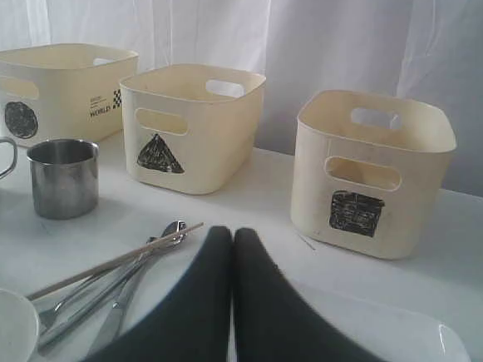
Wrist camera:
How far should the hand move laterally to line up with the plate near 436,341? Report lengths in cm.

19 centimetres to the right

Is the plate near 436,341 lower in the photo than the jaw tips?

Yes

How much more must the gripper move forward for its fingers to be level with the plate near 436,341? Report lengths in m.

Around 0.18 metres

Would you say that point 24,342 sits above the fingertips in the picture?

No

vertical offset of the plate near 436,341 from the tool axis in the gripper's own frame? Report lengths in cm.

22 centimetres down

